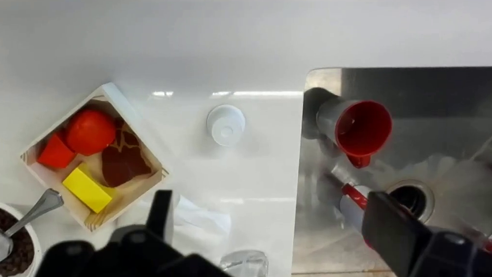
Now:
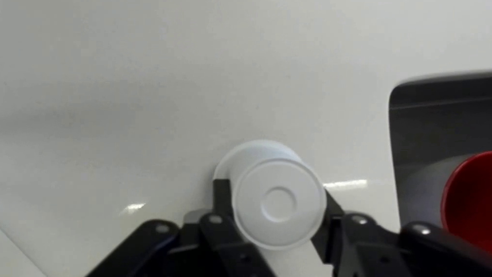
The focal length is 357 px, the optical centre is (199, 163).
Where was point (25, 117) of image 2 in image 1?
[152, 71]
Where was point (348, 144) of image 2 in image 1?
[287, 94]
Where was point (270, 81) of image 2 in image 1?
[256, 63]
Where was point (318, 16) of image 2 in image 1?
[282, 35]
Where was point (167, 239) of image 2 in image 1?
on the gripper
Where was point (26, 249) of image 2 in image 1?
[150, 125]
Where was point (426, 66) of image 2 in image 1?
[328, 62]
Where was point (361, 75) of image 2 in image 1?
[298, 64]
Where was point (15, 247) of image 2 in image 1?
[146, 124]
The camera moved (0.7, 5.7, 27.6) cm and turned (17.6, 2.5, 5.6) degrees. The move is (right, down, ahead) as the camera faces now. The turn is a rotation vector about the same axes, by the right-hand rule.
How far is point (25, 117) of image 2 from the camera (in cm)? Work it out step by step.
In image 1: (152, 71)
Lens distortion: small
With the camera's turn undone = (152, 71) rotated by (-17.6, -2.5, -5.6) degrees = (134, 188)
Parallax in x = 134 - 25 = 109 px
Pixels from centre = 134 - 199 = -65 px
Depth = (focal length · move right - pixels from centre · move ahead) / parallax = (357 · 0.7 - (-65) · 27.6) / 109 = (249.9 - (-1794)) / 109 = 2043.9 / 109 = 18.8 cm
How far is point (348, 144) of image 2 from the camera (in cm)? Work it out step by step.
In image 1: (287, 94)
Lens distortion: small
With the camera's turn undone = (287, 94) rotated by (-17.6, -2.5, -5.6) degrees = (268, 197)
Parallax in x = 268 - 348 = -80 px
Pixels from centre = 268 - 199 = 69 px
Depth = (focal length · move right - pixels from centre · move ahead) / parallax = (357 · 0.7 - 69 · 27.6) / (-80) = (249.9 - 1904.4) / (-80) = -1654.5 / (-80) = 20.7 cm
